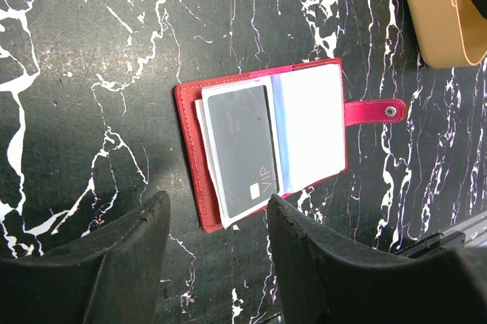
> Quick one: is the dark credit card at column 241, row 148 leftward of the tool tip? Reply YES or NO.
NO.
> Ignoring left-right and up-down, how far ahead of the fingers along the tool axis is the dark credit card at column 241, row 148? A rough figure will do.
0.06m.
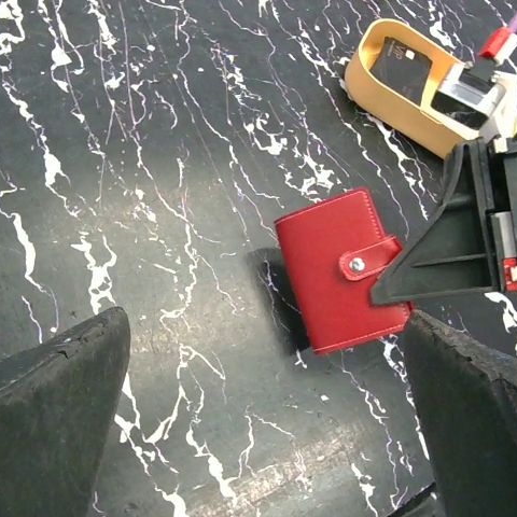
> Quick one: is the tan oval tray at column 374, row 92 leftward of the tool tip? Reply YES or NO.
NO.
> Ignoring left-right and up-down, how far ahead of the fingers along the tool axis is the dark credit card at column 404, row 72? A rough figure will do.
0.38m.
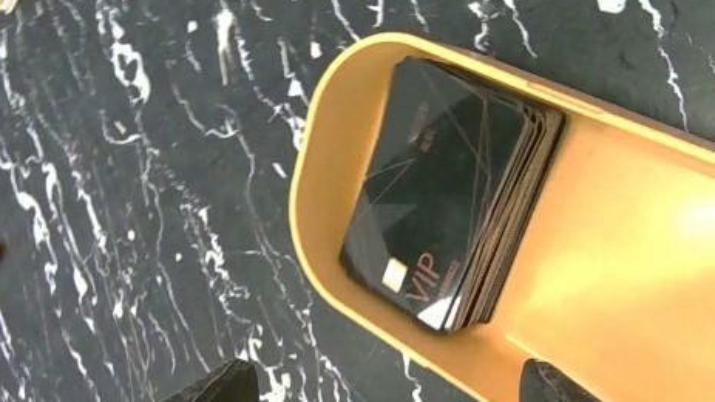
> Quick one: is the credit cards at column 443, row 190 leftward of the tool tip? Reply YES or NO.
NO.
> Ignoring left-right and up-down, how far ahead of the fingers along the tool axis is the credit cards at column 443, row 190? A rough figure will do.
0.10m.
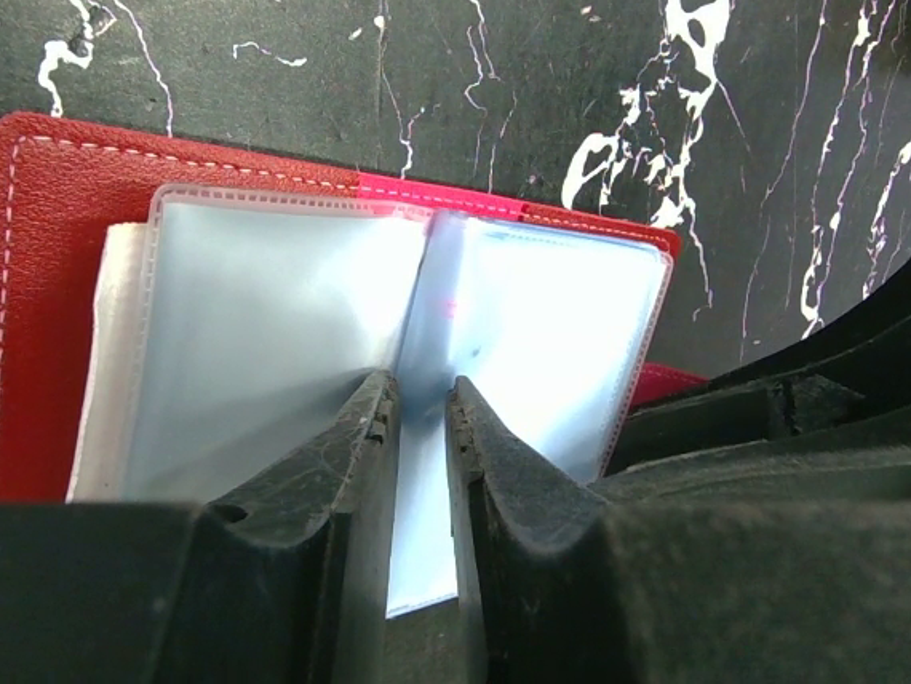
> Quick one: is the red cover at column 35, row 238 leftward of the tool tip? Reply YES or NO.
YES.
